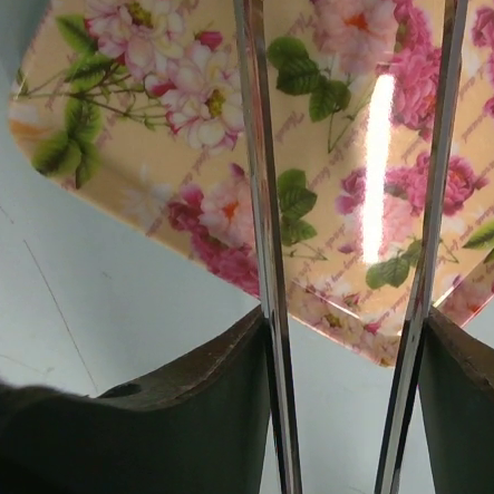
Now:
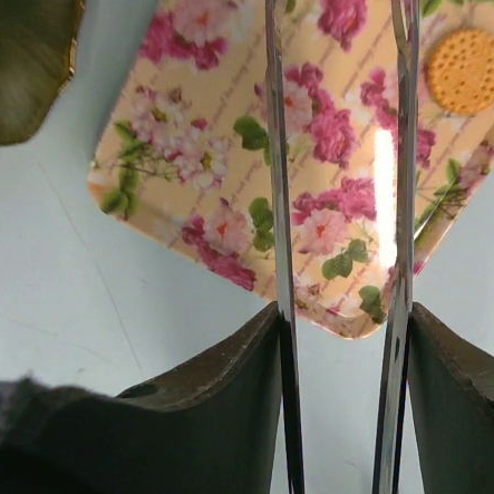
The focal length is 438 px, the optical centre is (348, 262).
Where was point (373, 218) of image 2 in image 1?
[450, 212]
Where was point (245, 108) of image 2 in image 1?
[290, 23]
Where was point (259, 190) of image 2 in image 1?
[294, 157]
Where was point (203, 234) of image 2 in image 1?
[200, 215]
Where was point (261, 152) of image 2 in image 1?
[306, 99]
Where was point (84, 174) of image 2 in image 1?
[2, 104]
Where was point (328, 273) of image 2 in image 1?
[374, 281]
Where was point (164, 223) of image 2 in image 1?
[140, 195]
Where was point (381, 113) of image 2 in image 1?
out of view
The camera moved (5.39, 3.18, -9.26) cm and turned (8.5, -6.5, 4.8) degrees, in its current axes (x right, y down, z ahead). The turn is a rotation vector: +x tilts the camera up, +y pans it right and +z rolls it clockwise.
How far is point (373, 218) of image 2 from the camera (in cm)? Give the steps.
Same point in image 1: (450, 212)
Lens distortion: small
With the camera's turn undone = (450, 212) rotated by (-8.5, 6.5, -4.8) degrees = (501, 266)
Disparity in x = 501 - 373 = 128 px
Pixels from centre = 501 - 348 = 153 px
Depth = (focal length × move right - pixels from centre × move ahead) / disparity = (438 × 5.39 - 153 × (-9.26)) / 128 = (2360.82 - (-1416.78)) / 128 = 3777.6 / 128 = 29.5 cm
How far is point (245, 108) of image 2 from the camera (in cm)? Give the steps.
Same point in image 1: (290, 23)
Lens distortion: small
With the camera's turn undone = (290, 23) rotated by (-8.5, 6.5, -4.8) degrees = (326, 107)
Disparity in x = 326 - 245 = 81 px
Pixels from centre = 326 - 348 = -22 px
Depth = (focal length × move right - pixels from centre × move ahead) / disparity = (438 × 5.39 - (-22) × (-9.26)) / 81 = (2360.82 - 203.72) / 81 = 2157.1 / 81 = 26.6 cm
